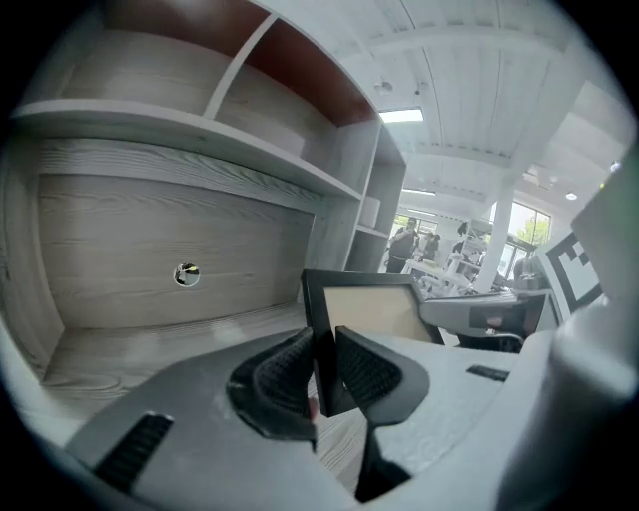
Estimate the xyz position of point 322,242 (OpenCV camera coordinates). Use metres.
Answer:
(0.006, -0.032, 0.399)

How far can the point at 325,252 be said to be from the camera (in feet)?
1.28

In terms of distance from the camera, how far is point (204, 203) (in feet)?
0.72

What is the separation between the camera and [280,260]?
0.39 metres

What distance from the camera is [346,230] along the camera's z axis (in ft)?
1.14

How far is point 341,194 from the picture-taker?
1.014ft

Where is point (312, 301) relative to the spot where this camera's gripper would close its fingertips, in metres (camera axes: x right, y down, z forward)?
(-0.015, -0.015, 0.008)

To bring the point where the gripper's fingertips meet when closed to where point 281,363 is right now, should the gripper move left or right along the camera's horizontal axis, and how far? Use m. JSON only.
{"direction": "left", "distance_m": 0.029}

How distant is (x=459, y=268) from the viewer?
104.26 inches

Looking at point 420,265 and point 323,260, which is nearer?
point 323,260

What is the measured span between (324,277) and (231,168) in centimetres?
24.9

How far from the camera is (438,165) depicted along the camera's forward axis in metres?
2.38

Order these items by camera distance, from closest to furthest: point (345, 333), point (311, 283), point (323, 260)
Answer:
point (345, 333) < point (311, 283) < point (323, 260)

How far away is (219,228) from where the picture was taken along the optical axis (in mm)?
256

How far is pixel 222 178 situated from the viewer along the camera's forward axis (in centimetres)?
21.6

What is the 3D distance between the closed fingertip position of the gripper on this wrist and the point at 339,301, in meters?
0.02

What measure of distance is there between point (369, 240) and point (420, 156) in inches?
124.82

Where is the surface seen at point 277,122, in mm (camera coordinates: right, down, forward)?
(-92, -279, 252)

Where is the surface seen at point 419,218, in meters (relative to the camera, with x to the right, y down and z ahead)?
(2.703, -0.982, 3.618)

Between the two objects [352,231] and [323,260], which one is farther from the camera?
[323,260]

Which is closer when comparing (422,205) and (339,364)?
(339,364)

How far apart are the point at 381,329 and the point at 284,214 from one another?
313 mm

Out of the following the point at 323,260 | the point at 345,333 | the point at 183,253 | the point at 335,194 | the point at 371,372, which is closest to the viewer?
the point at 371,372

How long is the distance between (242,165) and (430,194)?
186.17 inches

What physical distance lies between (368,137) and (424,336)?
408 mm

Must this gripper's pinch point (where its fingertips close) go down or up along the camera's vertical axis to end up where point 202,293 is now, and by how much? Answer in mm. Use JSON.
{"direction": "down", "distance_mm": 31}

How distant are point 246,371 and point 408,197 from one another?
494.5 centimetres
